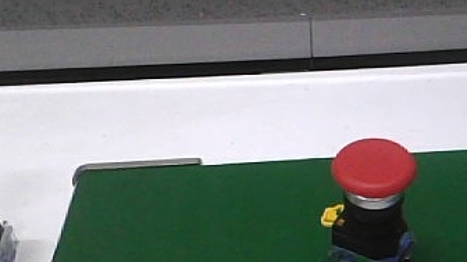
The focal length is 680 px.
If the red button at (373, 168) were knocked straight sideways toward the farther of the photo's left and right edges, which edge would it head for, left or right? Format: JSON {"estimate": "left"}
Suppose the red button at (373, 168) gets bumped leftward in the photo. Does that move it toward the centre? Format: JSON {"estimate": "yes"}
